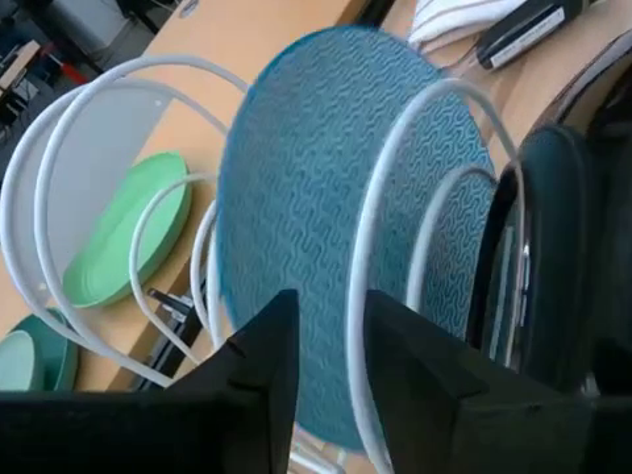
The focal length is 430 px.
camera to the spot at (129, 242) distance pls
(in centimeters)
58.7

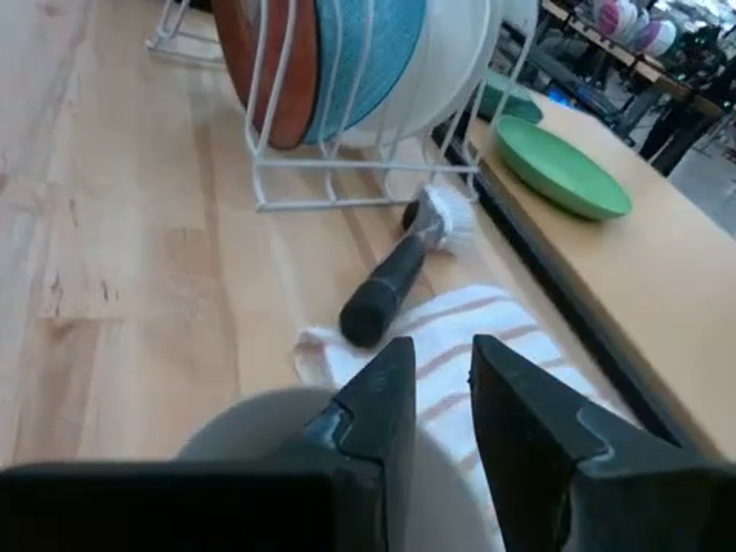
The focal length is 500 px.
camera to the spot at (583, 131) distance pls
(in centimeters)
121.4

